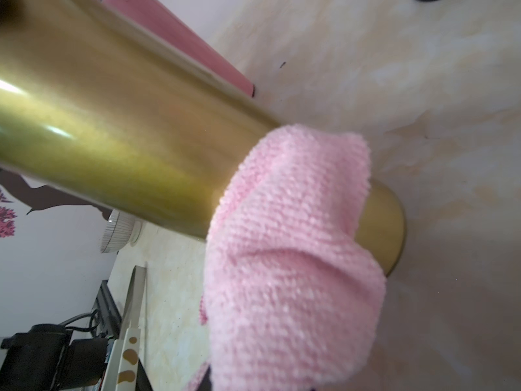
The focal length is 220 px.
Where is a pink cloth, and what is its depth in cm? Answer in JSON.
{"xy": [288, 253], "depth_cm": 5.4}
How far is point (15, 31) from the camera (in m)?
0.062
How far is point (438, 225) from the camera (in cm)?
12.3
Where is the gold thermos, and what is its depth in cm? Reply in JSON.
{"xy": [103, 136], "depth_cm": 6.8}
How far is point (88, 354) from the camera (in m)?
0.367
